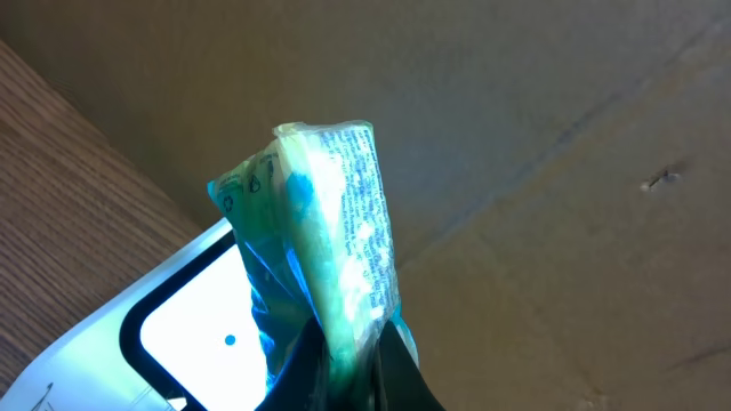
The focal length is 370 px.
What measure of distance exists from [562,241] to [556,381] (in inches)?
4.02

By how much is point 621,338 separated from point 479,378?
0.09m

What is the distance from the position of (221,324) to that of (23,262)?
0.12 meters

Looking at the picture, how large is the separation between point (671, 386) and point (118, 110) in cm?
40.6

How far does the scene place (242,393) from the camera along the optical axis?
14.0 centimetres

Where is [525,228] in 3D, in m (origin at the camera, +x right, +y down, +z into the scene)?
(0.092, 0.014, 0.207)

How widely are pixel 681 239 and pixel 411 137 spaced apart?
14.5 centimetres

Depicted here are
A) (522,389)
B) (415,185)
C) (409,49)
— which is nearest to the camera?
(409,49)

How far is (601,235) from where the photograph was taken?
0.20 metres

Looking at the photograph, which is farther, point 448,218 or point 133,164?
point 133,164

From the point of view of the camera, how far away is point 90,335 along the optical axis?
0.13 meters

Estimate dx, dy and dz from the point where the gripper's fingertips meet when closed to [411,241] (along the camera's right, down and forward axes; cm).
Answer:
(3.1, -1.1, 13.8)

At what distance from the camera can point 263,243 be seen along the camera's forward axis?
0.09m

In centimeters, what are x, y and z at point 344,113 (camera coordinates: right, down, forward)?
(-1.0, -5.3, 21.6)

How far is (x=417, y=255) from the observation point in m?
0.23

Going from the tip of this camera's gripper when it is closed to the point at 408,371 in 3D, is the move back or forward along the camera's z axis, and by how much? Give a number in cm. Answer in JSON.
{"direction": "back", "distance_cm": 2.8}

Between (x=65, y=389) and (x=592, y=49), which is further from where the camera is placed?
(x=592, y=49)

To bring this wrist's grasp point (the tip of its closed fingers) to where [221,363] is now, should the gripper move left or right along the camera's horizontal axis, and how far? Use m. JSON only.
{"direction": "left", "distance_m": 0.054}

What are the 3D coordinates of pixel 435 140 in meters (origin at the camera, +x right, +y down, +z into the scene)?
(0.040, -0.035, 0.204)

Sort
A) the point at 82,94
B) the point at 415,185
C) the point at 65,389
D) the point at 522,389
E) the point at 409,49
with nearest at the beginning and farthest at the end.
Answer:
the point at 65,389, the point at 409,49, the point at 415,185, the point at 522,389, the point at 82,94

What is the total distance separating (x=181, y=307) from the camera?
0.15 meters

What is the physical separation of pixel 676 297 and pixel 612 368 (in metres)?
0.06

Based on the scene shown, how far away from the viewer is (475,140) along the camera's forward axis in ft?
0.65

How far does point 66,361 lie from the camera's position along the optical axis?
122 millimetres

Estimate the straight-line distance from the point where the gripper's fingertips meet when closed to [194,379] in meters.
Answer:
0.08

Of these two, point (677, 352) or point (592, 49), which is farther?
point (677, 352)

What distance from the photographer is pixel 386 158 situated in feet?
0.71
